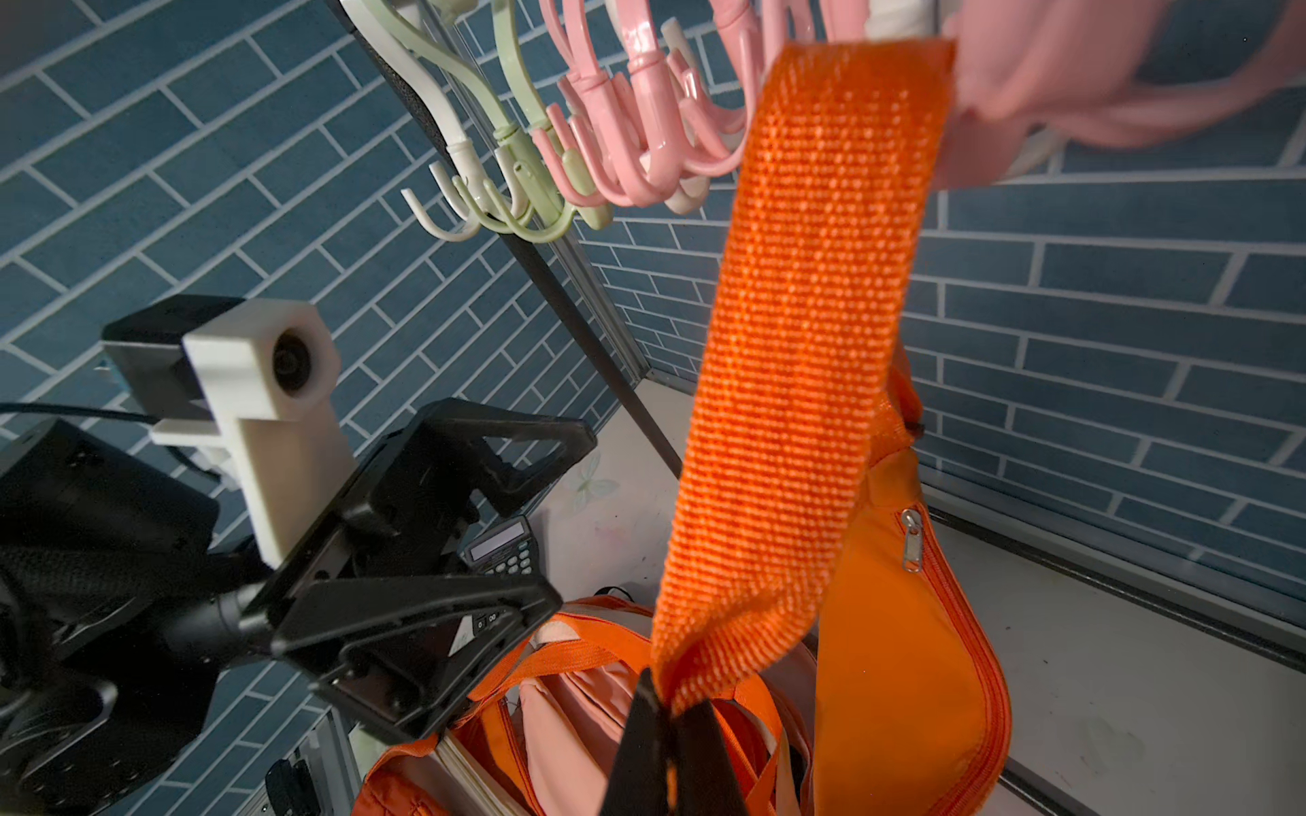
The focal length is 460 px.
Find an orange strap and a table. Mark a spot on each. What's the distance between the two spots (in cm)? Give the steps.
Orange strap: pixel (797, 368), depth: about 7.1 cm
Table: pixel (1130, 671), depth: about 39.0 cm
Difference across the image: about 43.3 cm
Depth difference = 39.0 - 7.1 = 31.9 cm
Total distance = sqrt(difference across the image^2 + depth difference^2) = sqrt(43.3^2 + 31.9^2) = 53.8 cm
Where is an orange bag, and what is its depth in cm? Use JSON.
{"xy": [906, 637], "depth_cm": 24.8}
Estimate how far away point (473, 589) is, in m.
0.142
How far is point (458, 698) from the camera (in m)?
0.167
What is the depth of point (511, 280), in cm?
71.5
